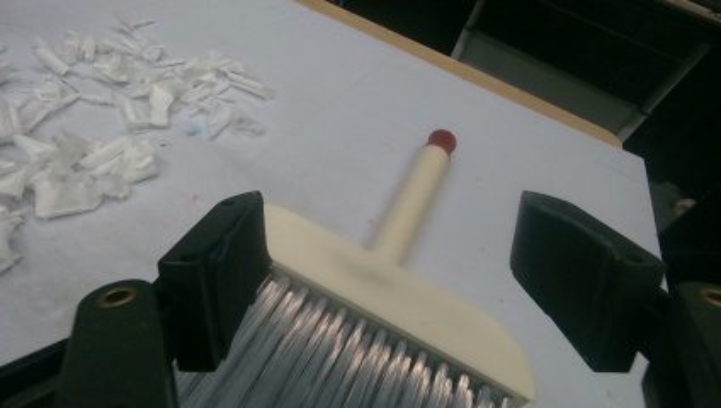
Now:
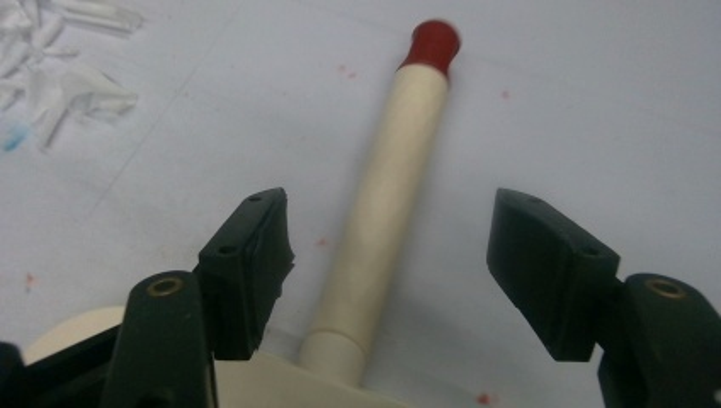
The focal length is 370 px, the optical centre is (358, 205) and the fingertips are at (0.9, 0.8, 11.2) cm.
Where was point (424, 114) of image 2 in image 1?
[437, 169]
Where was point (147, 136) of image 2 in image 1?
[271, 148]
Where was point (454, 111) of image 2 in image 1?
[451, 177]
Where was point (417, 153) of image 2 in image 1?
[431, 187]
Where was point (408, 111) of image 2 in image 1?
[429, 165]
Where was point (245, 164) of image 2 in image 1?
[328, 175]
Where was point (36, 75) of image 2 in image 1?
[212, 105]
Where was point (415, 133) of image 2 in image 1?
[431, 177]
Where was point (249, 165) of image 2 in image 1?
[330, 177]
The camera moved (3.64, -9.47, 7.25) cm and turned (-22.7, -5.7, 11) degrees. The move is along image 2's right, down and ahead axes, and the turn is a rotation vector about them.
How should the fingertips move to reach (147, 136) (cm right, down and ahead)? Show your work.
Same point in image 1: (271, 148)
Lens distortion: small
Corrected for the turn = (271, 148) rotated by (22.7, 5.7, -11) degrees = (274, 1)
Parallax in y = 1 - 136 = -135 px
Pixels from centre = 1 - 205 = -204 px
Depth = (focal length × move down - pixels from centre × move ahead) / parallax = (370 × (-9.47) - (-204) × 7.25) / (-135) = (-3503.9 - (-1479)) / (-135) = -2024.9 / (-135) = 15.0 cm
Right of the camera = (x - centre x) × depth / focal length = (147 - 358) × 15.0 / 370 = -8.6 cm
Down from the camera = (y - centre y) × depth / focal length = (136 - 205) × 15.0 / 370 = -2.8 cm
From the fingertips = (right, down, depth) - fingertips = (-8.6, -2.8, 15.0) - (0.9, 0.8, 11.2) = (-9.5, -3.6, 3.8) cm
Between the fingers? no
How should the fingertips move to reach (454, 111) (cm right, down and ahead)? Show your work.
Same point in image 1: (451, 177)
Lens distortion: small
Corrected for the turn = (451, 177) rotated by (22.7, 5.7, -11) degrees = (483, -12)
Parallax in y = -12 - 111 = -123 px
Pixels from centre = -12 - 205 = -217 px
Depth = (focal length × move down - pixels from centre × move ahead) / parallax = (370 × (-9.47) - (-217) × 7.25) / (-123) = (-3503.9 - (-1573.25)) / (-123) = -1930.65 / (-123) = 15.7 cm
Right of the camera = (x - centre x) × depth / focal length = (454 - 358) × 15.7 / 370 = 4.1 cm
Down from the camera = (y - centre y) × depth / focal length = (111 - 205) × 15.7 / 370 = -4.0 cm
From the fingertips = (right, down, depth) - fingertips = (4.1, -4.0, 15.7) - (0.9, 0.8, 11.2) = (3.2, -4.8, 4.5) cm
Between the fingers? no
